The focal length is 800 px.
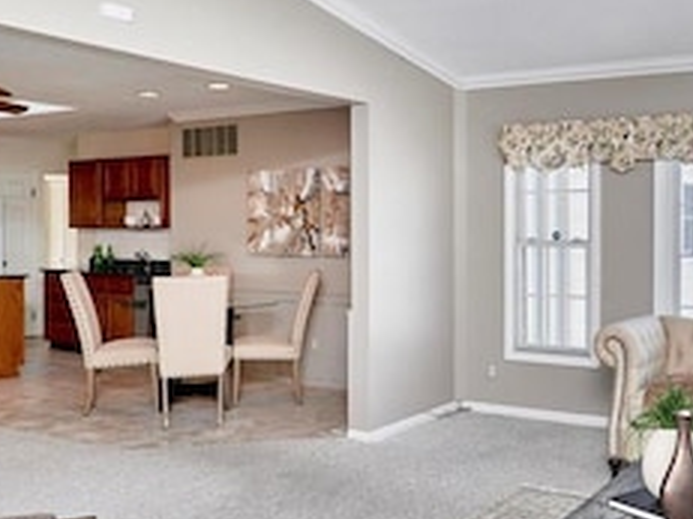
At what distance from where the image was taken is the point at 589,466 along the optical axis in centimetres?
448

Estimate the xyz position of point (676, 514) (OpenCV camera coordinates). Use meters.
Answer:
(0.98, 0.76, 2.24)

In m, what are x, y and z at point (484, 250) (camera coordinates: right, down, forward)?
(1.09, -0.07, 6.01)

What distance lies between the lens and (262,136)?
24.6 feet

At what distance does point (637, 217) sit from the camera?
5228mm

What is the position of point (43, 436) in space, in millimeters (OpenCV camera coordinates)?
(-1907, 1152, 5658)

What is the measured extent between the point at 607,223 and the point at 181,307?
3.04 meters

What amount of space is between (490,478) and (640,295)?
176 cm

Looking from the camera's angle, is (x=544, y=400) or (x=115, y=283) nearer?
(x=544, y=400)

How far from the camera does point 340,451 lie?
199 inches

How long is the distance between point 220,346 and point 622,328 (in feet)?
9.49

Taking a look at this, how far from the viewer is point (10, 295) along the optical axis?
7982 millimetres

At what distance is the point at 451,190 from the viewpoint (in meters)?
6.03

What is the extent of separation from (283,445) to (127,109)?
334cm

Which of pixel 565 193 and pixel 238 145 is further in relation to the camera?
pixel 238 145

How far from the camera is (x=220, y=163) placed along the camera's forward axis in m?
7.87

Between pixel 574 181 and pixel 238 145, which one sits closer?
pixel 574 181

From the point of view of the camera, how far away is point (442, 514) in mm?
3844

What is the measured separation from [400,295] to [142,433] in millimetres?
1941

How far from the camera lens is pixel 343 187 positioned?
6891mm

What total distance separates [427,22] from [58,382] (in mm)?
4705
